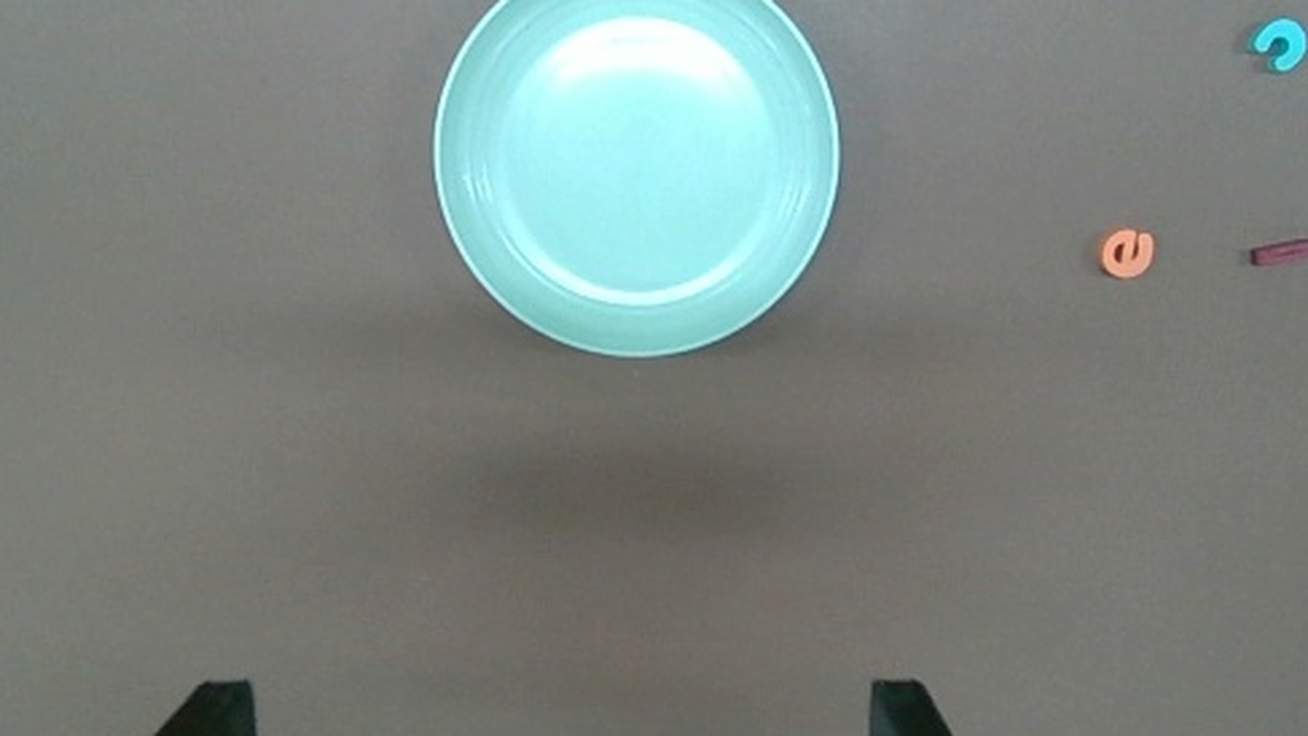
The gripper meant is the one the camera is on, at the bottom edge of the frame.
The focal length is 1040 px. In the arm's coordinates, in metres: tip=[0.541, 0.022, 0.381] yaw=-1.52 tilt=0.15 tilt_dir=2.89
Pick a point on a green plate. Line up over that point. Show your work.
Green plate: at (637, 124)
Where the gripper would land: (644, 262)
Offset right in the picture ≈ -0.003 m
Offset up in the picture ≈ 0.070 m
Picture right, in the arm's axes = (cos(yaw), sin(yaw)) = (cos(-1.52), sin(-1.52)) = (0.051, -0.999)
Picture up, in the arm's axes = (-sin(yaw), cos(yaw)) = (0.999, 0.051)
Move = offset right * picture right + offset up * picture up = -0.003 * (0.051, -0.999) + 0.070 * (0.999, 0.051) = (0.070, 0.007) m
Goal = tip + move = (0.541, 0.022) + (0.070, 0.007) = (0.611, 0.029) m
Length of the move = sqrt(0.070^2 + 0.007^2) = 0.070 m
Lined up already (within 0.02 m)? 0.070 >= 0.02, so no
